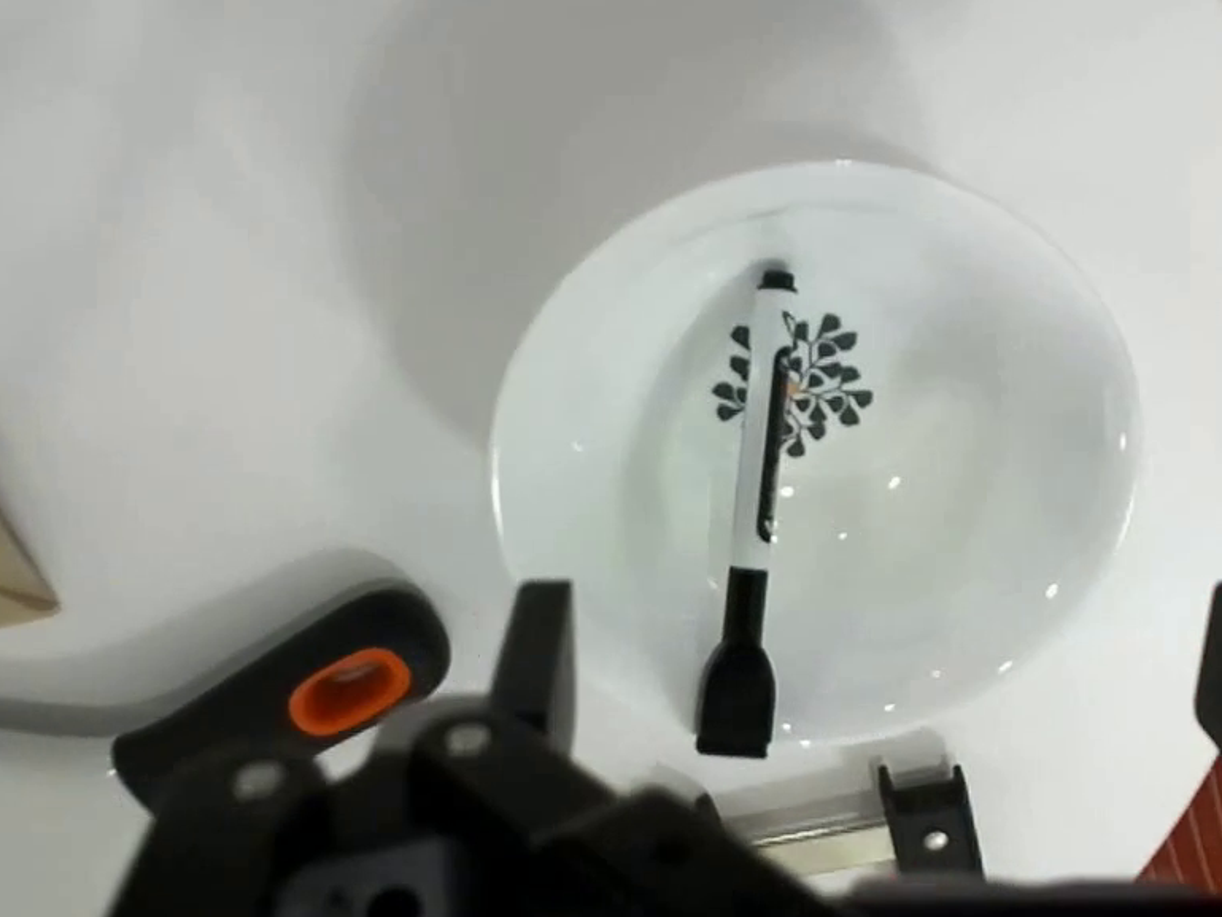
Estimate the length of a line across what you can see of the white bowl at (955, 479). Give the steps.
Actual size ≈ 13.3 cm
Edge pixels: (619, 636), (1043, 240)
Size in the image = sqrt((1043 - 619)^2 + (636 - 240)^2) = 580 px
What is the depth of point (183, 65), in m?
0.278
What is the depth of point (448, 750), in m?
0.112
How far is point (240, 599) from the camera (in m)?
0.345
